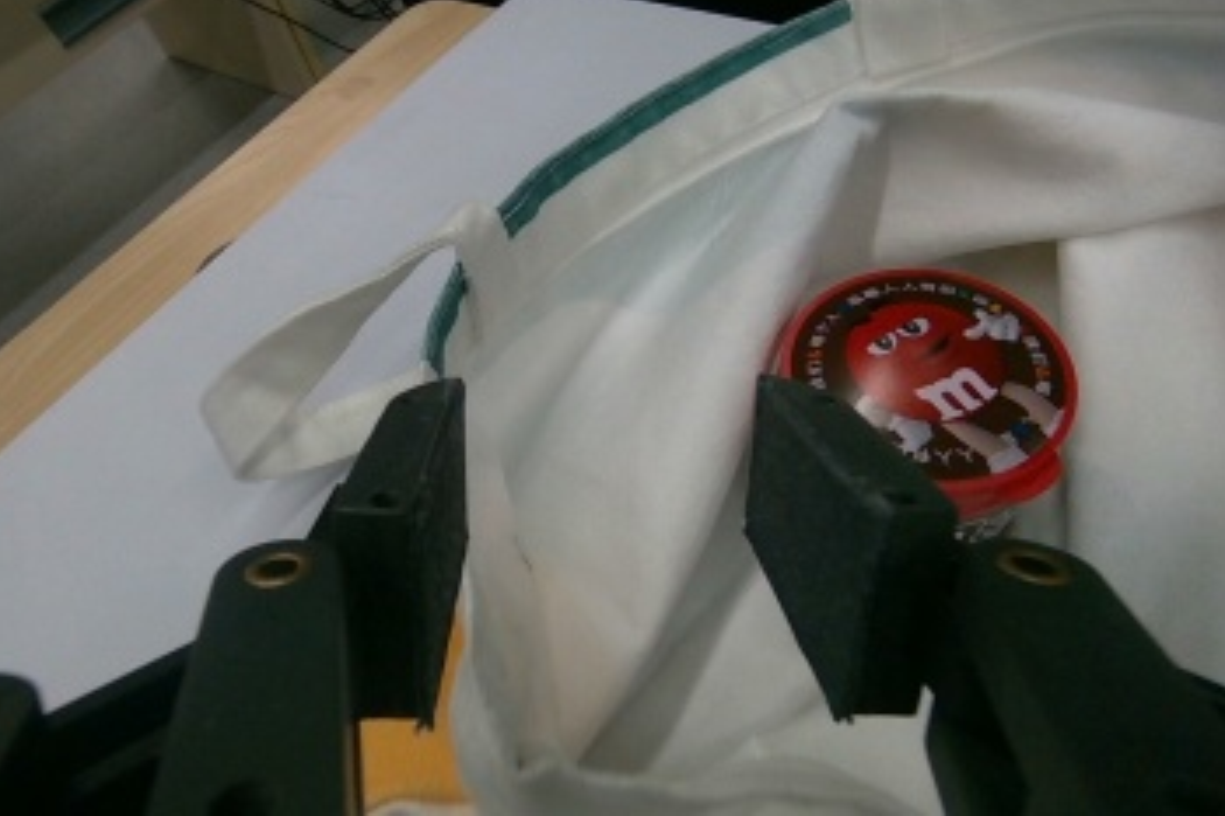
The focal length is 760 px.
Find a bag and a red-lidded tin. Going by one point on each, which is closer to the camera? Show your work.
Bag: pixel (1009, 127), depth ≈ 23.0 cm
Red-lidded tin: pixel (932, 351), depth ≈ 17.6 cm
Depths: 17.6 < 23.0
Closer to the camera: red-lidded tin
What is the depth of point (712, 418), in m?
0.200
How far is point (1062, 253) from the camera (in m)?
0.233
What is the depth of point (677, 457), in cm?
20.1
